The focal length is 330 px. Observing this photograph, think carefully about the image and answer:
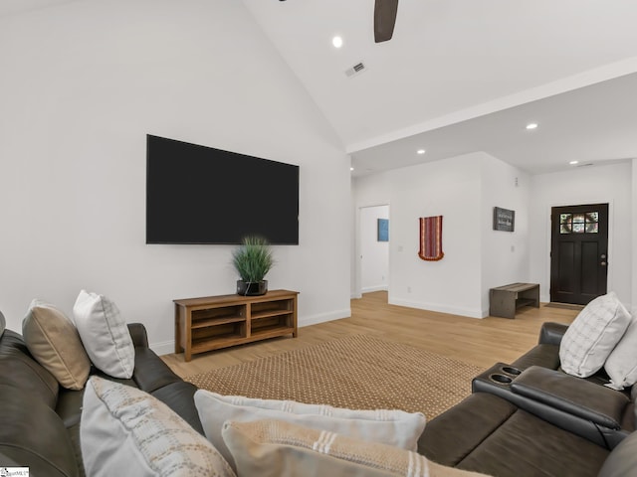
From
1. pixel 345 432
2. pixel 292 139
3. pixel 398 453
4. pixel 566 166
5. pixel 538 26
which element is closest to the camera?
pixel 398 453

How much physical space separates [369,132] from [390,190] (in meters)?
1.83

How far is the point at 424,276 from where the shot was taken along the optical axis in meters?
5.75

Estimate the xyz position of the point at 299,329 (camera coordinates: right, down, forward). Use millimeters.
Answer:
(-260, 1220, 4359)

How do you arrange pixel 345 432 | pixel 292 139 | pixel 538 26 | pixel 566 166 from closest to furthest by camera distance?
pixel 345 432 < pixel 538 26 < pixel 292 139 < pixel 566 166

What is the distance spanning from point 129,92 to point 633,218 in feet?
24.4

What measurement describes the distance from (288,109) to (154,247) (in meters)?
2.47

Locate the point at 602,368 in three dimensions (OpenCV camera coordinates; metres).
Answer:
(1.49, 0.68, 1.70)

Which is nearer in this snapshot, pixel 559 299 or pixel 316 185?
pixel 316 185

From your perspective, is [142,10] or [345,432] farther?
[142,10]

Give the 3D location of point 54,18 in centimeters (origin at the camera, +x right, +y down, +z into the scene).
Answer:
(-227, -189, 279)

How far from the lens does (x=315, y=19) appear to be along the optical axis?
376 centimetres

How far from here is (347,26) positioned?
3.62 meters

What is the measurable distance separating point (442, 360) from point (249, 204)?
8.88 feet

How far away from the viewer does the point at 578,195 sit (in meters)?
6.12

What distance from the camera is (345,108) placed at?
4531 millimetres

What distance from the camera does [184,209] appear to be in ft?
11.2

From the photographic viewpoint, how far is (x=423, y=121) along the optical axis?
13.9ft

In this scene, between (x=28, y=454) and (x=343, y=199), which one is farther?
(x=343, y=199)

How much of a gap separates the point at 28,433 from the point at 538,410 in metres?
1.65

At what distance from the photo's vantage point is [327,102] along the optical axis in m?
4.59

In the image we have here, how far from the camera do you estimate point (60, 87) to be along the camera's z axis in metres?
2.81

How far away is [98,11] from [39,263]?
2.34m
